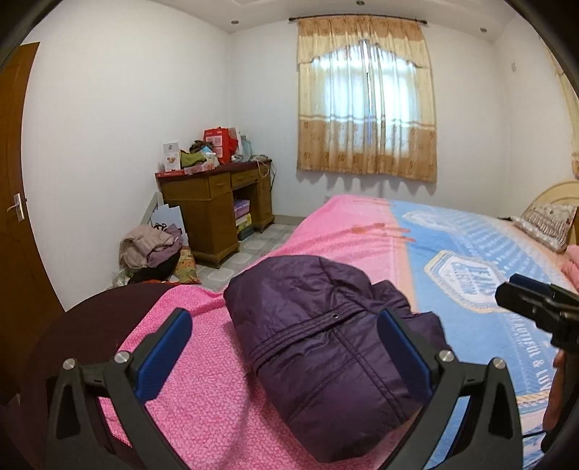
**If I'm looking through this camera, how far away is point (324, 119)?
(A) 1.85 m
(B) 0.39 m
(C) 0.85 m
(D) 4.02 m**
(A)

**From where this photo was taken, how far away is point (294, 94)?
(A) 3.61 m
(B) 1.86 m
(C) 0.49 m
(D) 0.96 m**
(B)

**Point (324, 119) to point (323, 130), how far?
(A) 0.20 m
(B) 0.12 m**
(B)

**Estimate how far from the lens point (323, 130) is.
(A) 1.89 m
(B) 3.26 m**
(A)

